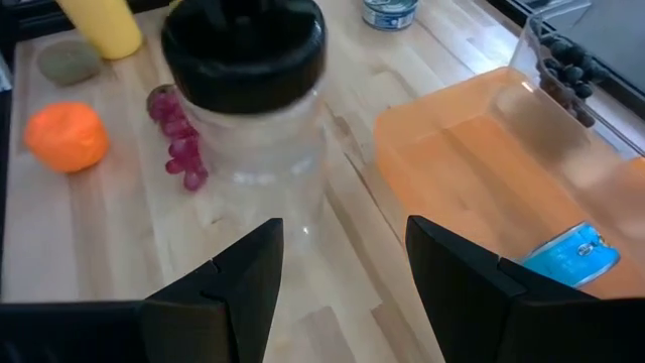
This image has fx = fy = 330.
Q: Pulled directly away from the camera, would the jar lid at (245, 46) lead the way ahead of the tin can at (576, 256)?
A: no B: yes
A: A
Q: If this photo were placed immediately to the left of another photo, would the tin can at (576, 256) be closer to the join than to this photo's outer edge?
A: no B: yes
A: B
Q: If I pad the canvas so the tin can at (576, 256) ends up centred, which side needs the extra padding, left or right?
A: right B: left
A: A
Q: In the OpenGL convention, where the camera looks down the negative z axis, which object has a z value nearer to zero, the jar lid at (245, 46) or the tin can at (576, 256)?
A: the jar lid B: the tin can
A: A
